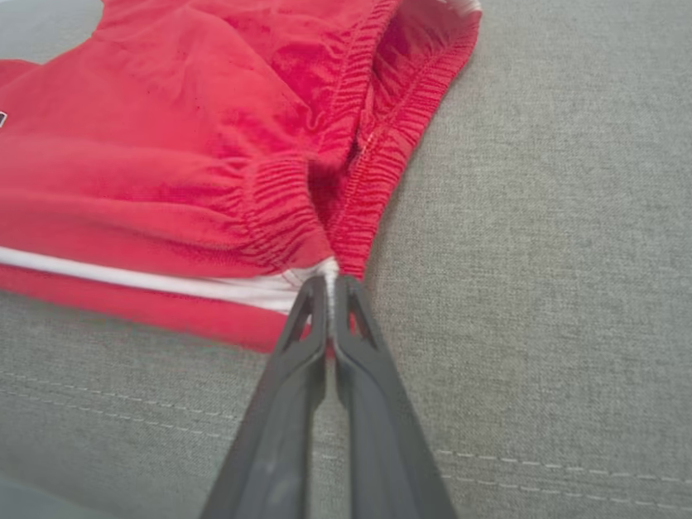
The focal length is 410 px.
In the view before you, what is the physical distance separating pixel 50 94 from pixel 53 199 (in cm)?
11.5

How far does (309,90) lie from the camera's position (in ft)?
0.624

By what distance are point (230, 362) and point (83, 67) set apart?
222mm

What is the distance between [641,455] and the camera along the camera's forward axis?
0.107m

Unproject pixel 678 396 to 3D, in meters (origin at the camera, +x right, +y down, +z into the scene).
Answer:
(0.097, 0.040, 0.112)

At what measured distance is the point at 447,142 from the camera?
17.6cm

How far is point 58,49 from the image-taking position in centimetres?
30.2

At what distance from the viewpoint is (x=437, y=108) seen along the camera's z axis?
0.625 ft

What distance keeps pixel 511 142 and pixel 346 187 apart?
73 mm

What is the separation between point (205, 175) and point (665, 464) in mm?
174

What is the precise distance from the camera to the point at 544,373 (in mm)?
120

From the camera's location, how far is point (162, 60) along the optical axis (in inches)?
9.06

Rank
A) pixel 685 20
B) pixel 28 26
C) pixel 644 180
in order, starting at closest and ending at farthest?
1. pixel 644 180
2. pixel 685 20
3. pixel 28 26

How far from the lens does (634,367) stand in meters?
0.117

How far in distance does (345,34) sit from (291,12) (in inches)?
1.67

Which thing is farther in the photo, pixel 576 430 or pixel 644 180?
pixel 644 180

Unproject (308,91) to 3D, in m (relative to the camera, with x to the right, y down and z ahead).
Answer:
(-0.017, -0.078, 0.190)

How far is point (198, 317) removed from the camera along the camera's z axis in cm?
14.0

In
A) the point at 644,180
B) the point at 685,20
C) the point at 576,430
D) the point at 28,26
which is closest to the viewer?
the point at 576,430

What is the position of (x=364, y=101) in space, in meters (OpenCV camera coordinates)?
(0.009, -0.069, 0.178)

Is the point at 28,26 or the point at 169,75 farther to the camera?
the point at 28,26

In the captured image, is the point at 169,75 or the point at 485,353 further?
the point at 169,75

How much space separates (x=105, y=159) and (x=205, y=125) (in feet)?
0.150
